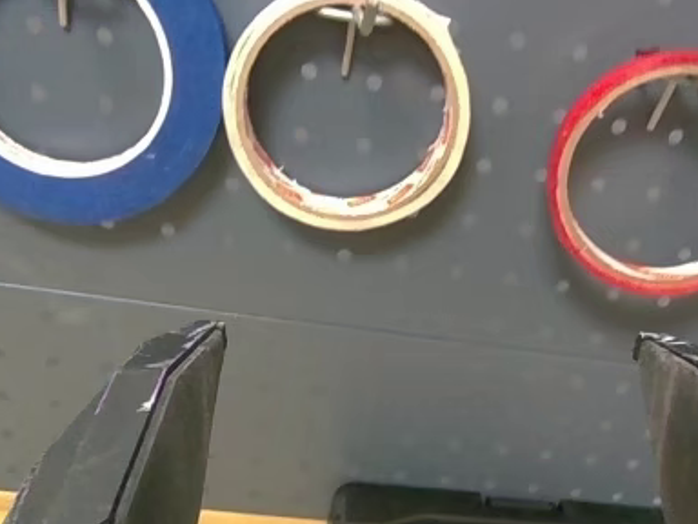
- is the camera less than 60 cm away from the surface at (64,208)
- Yes.
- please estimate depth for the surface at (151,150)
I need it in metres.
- 0.265 m.
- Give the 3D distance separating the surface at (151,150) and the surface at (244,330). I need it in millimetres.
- 93 mm.
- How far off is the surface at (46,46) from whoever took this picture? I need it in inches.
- 10.1 in.
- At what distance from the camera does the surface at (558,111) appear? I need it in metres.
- 0.278 m.
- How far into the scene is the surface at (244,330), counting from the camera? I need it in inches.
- 12.6 in.
